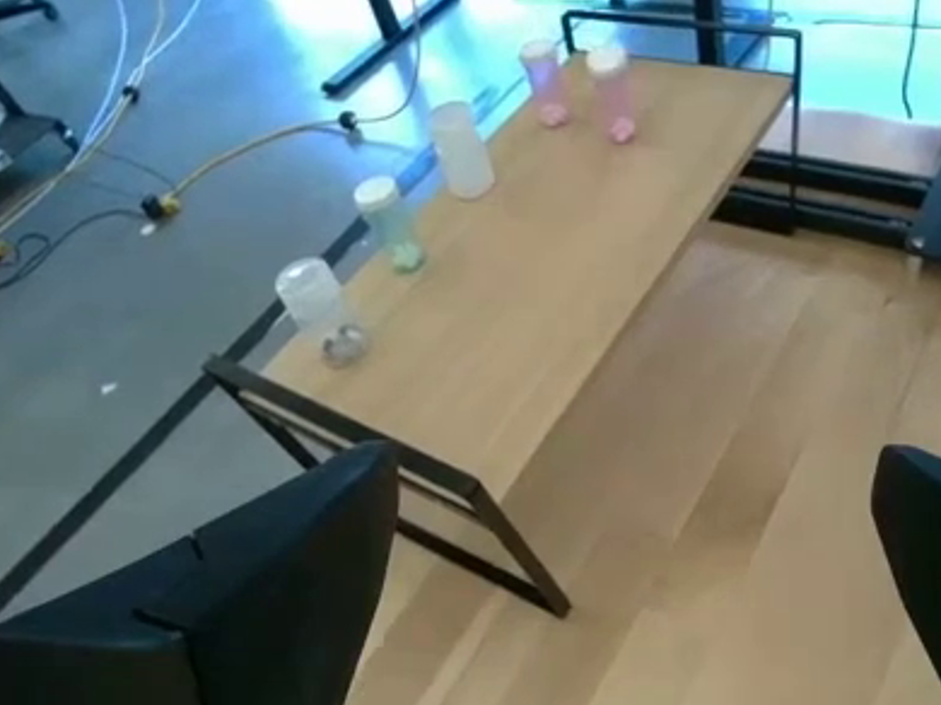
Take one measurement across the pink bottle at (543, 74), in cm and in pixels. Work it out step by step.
Actual size ~ 6.1 cm
Edge pixels: (535, 43), (558, 124)
Apparent size = sqrt((558 - 535)**2 + (124 - 43)**2) = 84 px
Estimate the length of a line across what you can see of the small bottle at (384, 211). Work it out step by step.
Actual size ~ 6.6 cm
Edge pixels: (368, 179), (414, 270)
Apparent size = sqrt((414 - 368)**2 + (270 - 179)**2) = 102 px
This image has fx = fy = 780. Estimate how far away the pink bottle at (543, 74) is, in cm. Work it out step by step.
Depth = focal length * actual size / apparent size = 780 * 6.1 / 84 = 56.6 cm
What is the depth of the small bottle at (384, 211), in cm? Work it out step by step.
Depth = focal length * actual size / apparent size = 780 * 6.6 / 102 = 50.5 cm
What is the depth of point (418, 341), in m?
0.473
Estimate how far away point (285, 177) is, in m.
2.586
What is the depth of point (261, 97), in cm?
299.6
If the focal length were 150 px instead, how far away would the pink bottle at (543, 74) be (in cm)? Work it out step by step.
Depth = focal length * actual size / apparent size = 150 * 6.1 / 84 = 10.9 cm
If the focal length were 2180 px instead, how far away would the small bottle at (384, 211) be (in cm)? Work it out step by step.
Depth = focal length * actual size / apparent size = 2180 * 6.6 / 102 = 141.1 cm
